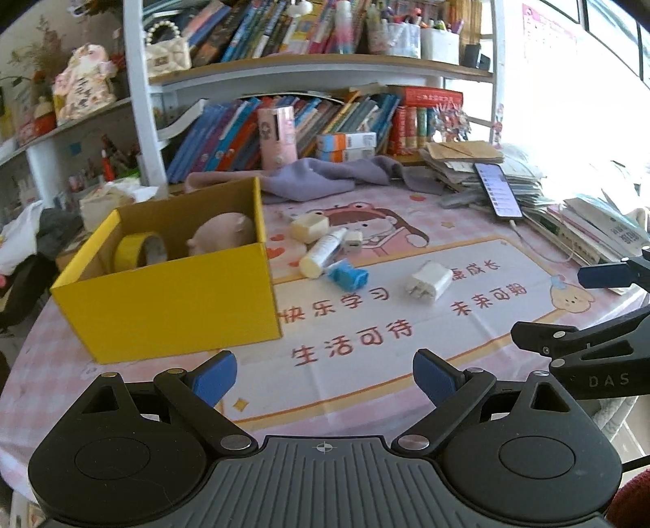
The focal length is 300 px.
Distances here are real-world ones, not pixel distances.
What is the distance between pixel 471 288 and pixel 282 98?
61.3 cm

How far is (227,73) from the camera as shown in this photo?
0.591 m

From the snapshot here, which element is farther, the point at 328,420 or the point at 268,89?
the point at 268,89

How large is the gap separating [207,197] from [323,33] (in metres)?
0.537

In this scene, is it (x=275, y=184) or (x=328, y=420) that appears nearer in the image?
(x=328, y=420)

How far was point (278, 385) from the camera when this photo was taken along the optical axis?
271mm

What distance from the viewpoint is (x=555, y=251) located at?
1.458ft

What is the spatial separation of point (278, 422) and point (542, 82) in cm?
162.9

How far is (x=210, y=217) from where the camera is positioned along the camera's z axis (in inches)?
16.49

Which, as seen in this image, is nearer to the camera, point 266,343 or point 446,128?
point 266,343

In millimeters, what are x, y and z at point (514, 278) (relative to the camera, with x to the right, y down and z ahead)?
(278, -4, 387)

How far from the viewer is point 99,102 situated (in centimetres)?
44.6

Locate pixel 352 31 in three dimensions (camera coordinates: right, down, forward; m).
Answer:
(0.064, -0.607, 0.552)

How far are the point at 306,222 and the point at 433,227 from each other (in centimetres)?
22.6

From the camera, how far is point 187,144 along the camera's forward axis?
64.7 cm

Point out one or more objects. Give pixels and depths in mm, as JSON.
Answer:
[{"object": "yellow box", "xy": [175, 297], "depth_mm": 254}, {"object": "pink piggy toy", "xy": [224, 240], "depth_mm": 370}]

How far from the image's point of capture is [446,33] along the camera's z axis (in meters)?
0.531

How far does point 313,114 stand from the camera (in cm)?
68.3
